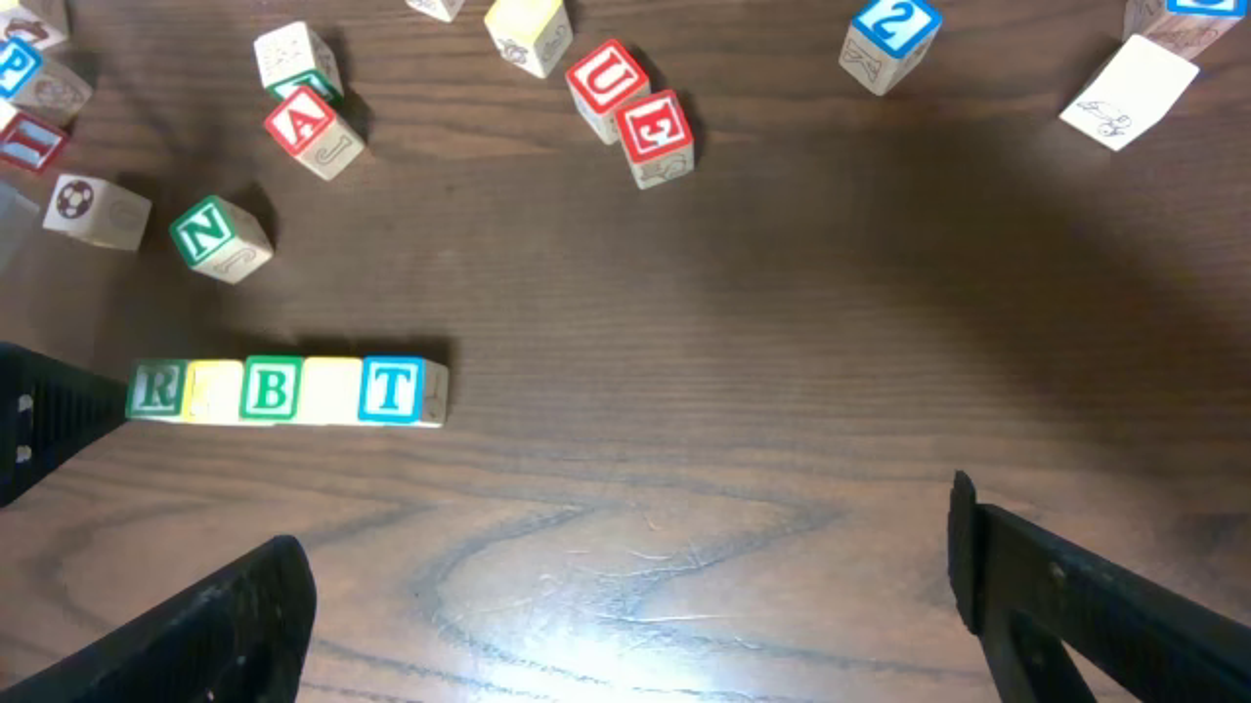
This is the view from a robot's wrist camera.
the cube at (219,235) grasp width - 3.9 cm
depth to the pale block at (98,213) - 32.6 cm
